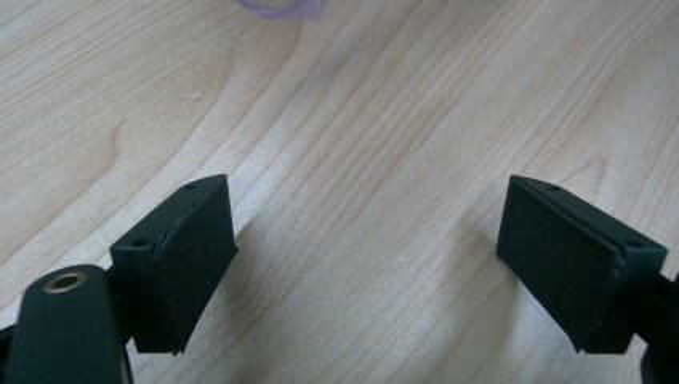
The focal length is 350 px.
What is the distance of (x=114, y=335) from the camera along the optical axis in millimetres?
48

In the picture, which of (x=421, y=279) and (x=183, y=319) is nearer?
(x=183, y=319)

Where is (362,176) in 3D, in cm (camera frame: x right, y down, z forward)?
(0.7, -0.5, 11.2)

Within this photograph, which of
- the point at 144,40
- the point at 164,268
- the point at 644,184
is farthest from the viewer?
the point at 144,40

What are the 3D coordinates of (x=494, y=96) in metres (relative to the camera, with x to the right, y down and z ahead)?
(0.057, -0.035, 0.127)

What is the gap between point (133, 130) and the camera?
0.393 ft

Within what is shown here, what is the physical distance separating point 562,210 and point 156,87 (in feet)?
0.441

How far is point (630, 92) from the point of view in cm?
12.9

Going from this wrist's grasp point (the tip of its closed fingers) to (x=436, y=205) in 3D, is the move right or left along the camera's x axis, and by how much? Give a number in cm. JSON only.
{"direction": "right", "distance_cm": 2.0}

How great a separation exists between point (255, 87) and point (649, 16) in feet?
0.551

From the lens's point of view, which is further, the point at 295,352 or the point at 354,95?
the point at 354,95

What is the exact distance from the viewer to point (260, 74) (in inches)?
5.17

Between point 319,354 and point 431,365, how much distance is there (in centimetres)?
2.9

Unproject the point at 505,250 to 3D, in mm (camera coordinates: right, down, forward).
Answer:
(45, 16, 95)

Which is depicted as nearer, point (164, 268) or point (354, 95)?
point (164, 268)

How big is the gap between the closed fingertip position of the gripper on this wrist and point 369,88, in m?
0.048

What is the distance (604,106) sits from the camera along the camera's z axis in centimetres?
12.5

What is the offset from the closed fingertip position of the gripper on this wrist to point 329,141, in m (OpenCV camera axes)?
(-0.013, -0.025, 0.004)

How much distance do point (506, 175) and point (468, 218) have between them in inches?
0.84

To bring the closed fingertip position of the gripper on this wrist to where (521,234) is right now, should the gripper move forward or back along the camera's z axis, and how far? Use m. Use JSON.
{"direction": "back", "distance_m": 0.032}

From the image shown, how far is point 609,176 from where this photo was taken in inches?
4.42

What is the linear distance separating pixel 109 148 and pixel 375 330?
0.342 feet

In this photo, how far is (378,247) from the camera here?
0.102 meters

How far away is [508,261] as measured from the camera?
9.5 cm

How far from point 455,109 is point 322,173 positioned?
0.054 m

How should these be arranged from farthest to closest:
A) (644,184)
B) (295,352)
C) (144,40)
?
1. (144,40)
2. (644,184)
3. (295,352)

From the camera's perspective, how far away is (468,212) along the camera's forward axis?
0.107 m
